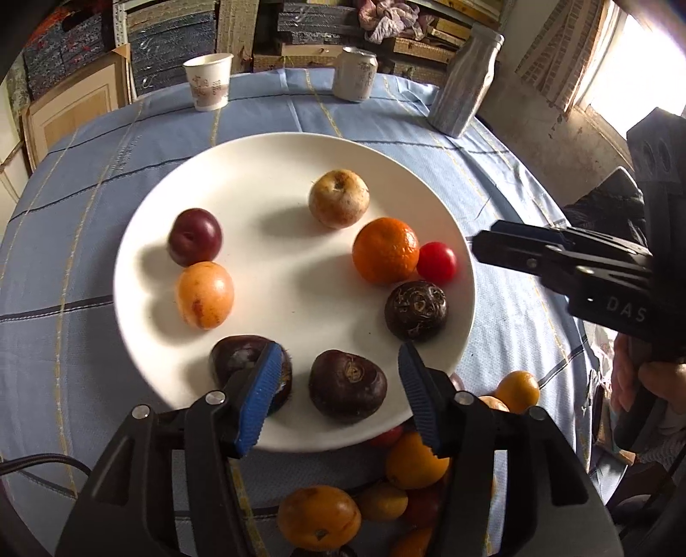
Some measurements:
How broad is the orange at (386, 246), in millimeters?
It's about 44mm across.
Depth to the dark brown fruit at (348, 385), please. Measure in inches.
4.9in.
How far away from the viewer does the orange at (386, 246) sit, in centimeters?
Around 16.1cm.
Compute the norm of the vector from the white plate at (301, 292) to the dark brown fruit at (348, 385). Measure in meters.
Roughly 0.074m in a straight line.
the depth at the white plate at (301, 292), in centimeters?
The camera is 17.6cm from the white plate at (301, 292).
